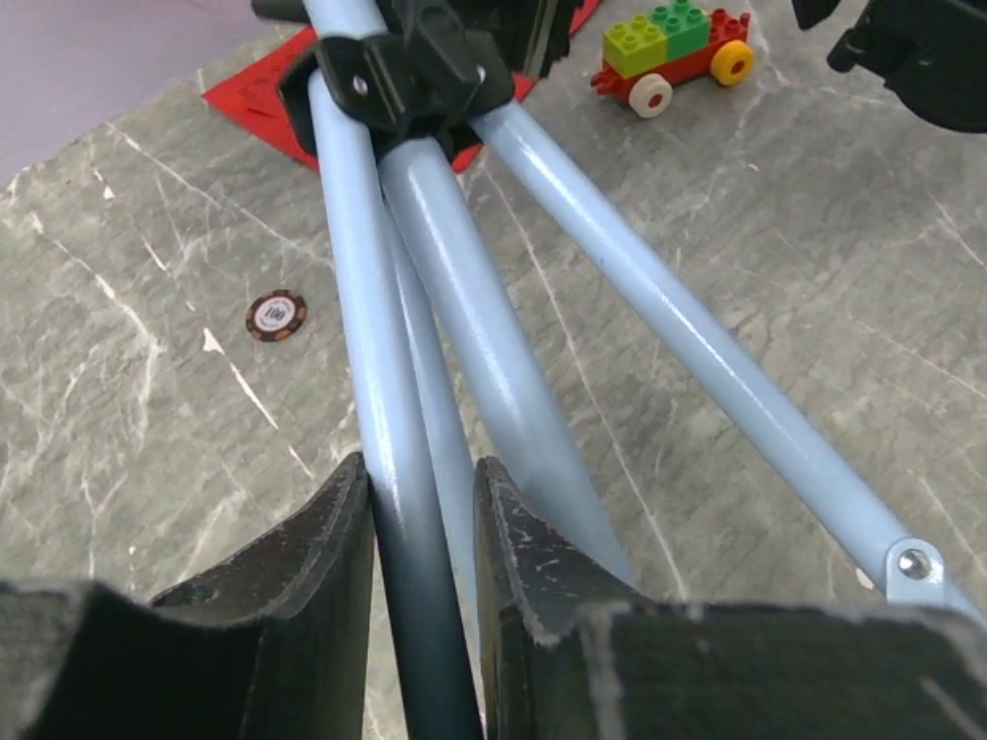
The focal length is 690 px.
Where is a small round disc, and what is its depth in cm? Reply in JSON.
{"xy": [274, 317], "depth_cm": 43.9}
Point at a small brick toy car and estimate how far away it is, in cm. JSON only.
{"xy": [677, 43], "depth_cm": 46.0}
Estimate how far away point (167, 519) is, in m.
0.38
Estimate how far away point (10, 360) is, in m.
0.46
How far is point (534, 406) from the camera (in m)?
0.16
